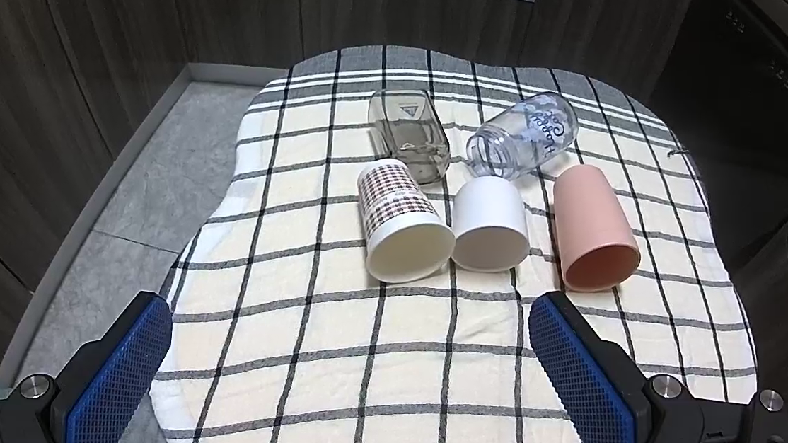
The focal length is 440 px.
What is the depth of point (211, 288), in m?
0.357
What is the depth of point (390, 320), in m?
0.341
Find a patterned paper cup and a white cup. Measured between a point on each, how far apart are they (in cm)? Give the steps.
Patterned paper cup: pixel (408, 239), depth ≈ 33.0 cm
White cup: pixel (490, 223), depth ≈ 33.1 cm
Difference across the image ≈ 6.7 cm
Depth difference = 33.1 − 33.0 = 0.1 cm
Total distance = √(difference across the image² + depth difference²) = √(6.7² + 0.1²) = 6.7 cm
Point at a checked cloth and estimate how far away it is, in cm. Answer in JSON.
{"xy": [353, 415], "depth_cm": 28.5}
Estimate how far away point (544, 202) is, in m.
0.426
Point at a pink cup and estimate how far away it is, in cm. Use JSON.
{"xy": [608, 258], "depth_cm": 34.3}
